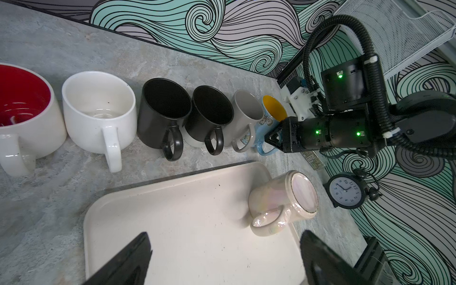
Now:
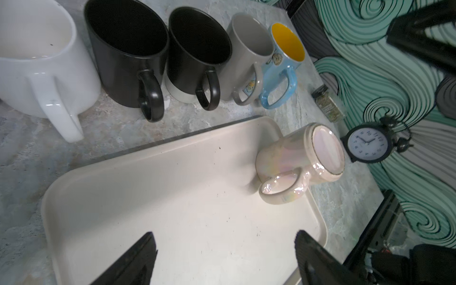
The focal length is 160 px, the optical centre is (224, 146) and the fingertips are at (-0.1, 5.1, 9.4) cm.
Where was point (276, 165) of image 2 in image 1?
[264, 203]
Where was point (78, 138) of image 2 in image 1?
[119, 170]
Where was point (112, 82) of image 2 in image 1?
[145, 130]
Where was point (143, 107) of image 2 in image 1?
[164, 149]
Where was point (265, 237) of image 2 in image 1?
[255, 268]
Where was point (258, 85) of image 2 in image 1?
[251, 139]
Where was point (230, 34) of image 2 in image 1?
[233, 104]
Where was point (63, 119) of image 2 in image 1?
[115, 156]
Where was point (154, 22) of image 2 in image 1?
[185, 97]
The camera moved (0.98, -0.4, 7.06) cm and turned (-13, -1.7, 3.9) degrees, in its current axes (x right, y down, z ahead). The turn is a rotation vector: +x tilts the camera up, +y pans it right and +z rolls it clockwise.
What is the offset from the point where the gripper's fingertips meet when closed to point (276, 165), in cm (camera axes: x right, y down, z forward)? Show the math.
In image 1: (264, 203)
Lens distortion: small
Corrected for the turn = (264, 203) rotated by (13, 1.7, -3.9) degrees = (269, 162)
Shift in x = 269 - 276 = -7 px, too small to triangulate
Depth by eye ≈ 26.5 cm
Right of the camera ≈ 8.5 cm
Down from the camera ≈ 2.9 cm
From the fingertips = (right, down, depth) - fingertips = (8.5, 2.9, 26.5) - (-0.1, 5.1, 9.4) = (8.6, -2.2, 17.1) cm
Would the fingertips close on that exact spot? no
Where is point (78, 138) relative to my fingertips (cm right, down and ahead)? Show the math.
In image 1: (119, 170)
Lens distortion: small
Corrected for the turn = (119, 170) rotated by (13, 1.7, -3.9) degrees = (128, 140)
Shift in x = 128 - 78 = 50 px
Pixels from centre = 128 - 224 = -96 px
Depth = (focal length * move right - pixels from centre * move ahead) / shift = (160 * 0.98 - (-96) * 7.06) / 50 = (156.8 - (-677.76)) / 50 = 834.56 / 50 = 16.7 cm
Right of the camera = (x - centre x) * depth / focal length = (78 - 224) * 16.7 / 160 = -15.2 cm
Down from the camera = (y - centre y) * depth / focal length = (138 - 146) * 16.7 / 160 = -0.8 cm
From the fingertips = (right, down, depth) - fingertips = (-15.2, -0.8, 16.7) - (-0.1, 5.1, 9.4) = (-15.1, -5.9, 7.3) cm
Would the fingertips close on that exact spot? no
